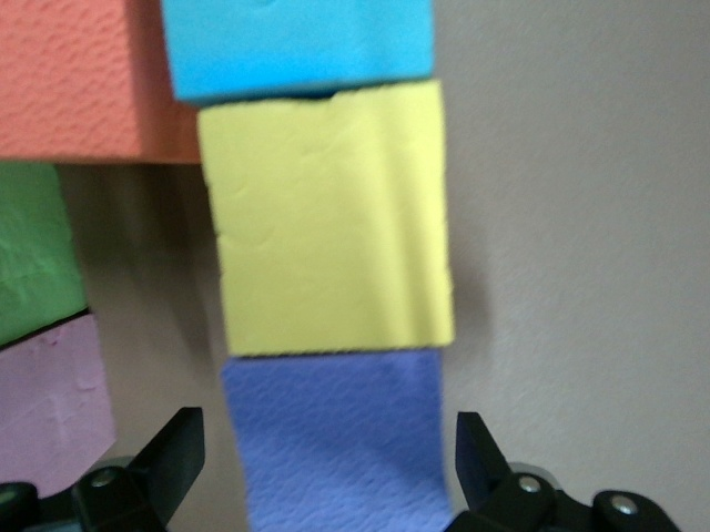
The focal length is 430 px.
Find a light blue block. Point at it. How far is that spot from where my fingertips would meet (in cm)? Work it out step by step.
Where the fingertips would meet: at (331, 433), depth ≈ 16.4 cm
Light blue block: at (233, 49), depth ≈ 9.4 cm
Ahead = object depth - fingertip depth = 9.4 - 16.4 = -7.0 cm
Right of the fingertips ≈ -1.7 cm
Down from the fingertips ≈ -11.1 cm
Distance = √(ahead² + right² + down²) = √((-7.0)² + (-1.7)² + (-11.1)²) = 13.2 cm
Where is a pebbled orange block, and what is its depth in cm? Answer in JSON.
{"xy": [87, 94], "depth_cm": 9.8}
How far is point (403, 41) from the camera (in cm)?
9.2
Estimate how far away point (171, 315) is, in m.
0.173
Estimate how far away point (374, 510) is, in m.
0.120
